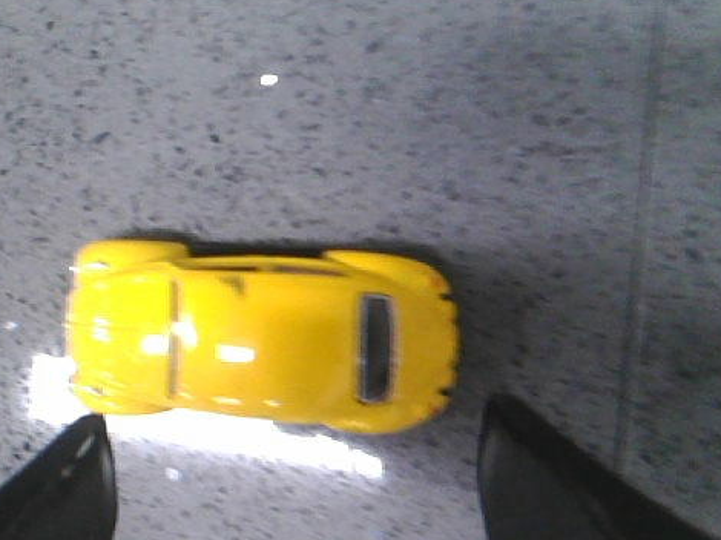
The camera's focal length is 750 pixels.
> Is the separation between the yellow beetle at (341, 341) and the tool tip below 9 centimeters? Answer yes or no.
Yes.
